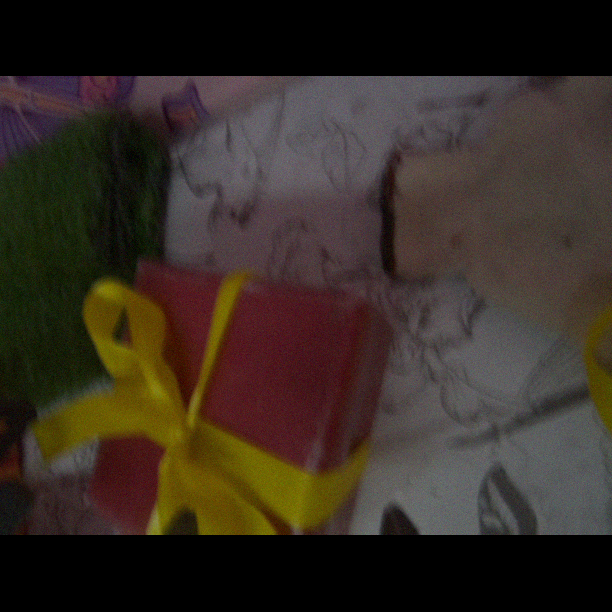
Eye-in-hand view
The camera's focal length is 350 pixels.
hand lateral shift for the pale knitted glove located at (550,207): Right by 12 cm.
